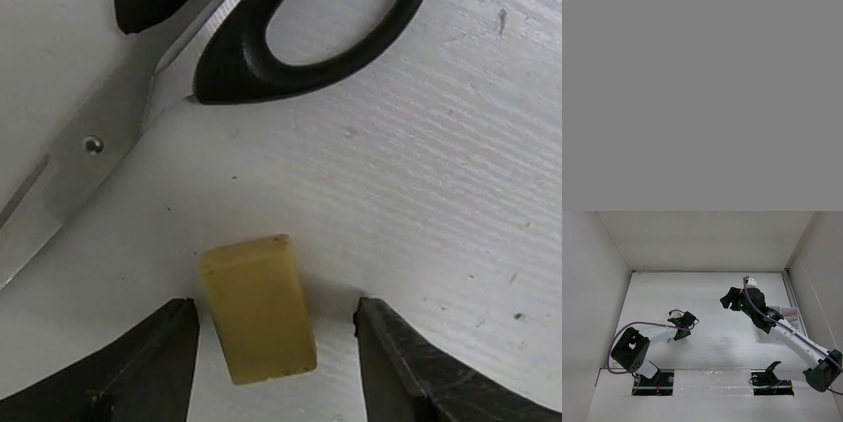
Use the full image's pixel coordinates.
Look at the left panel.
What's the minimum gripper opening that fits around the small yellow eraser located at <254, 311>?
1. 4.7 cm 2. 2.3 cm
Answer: 2
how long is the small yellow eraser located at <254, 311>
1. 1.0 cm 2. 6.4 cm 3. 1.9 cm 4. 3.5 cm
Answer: 4
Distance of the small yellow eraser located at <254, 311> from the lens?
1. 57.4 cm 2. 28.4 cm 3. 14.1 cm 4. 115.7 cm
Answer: 3
